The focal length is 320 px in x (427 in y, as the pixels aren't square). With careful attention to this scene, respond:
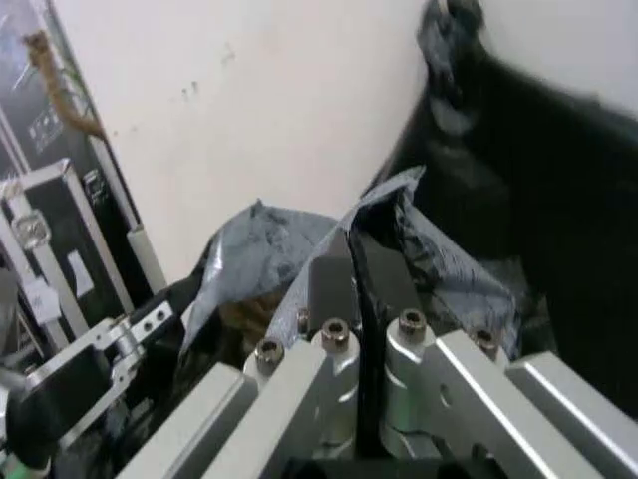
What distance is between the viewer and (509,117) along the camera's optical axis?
34.0 cm

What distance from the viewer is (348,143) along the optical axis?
0.480 meters

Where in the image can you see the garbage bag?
(438, 259)

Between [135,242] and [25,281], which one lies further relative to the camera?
[135,242]

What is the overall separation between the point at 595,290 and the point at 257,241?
0.365 metres

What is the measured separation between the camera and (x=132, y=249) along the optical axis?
1.200 metres

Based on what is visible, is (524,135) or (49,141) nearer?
(524,135)

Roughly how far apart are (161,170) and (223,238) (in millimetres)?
536

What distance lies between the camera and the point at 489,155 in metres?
0.362

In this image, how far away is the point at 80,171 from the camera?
1.360 meters

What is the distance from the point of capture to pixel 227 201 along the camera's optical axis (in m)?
0.643

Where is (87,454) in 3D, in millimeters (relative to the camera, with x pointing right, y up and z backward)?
(-635, -445, -893)

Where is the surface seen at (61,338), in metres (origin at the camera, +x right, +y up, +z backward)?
(-0.807, -0.233, -1.020)

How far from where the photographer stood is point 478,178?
37.5cm

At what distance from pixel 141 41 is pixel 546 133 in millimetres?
665

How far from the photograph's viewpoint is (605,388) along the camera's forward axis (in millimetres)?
378

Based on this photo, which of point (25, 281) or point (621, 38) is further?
point (25, 281)

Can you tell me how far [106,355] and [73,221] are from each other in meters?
1.070
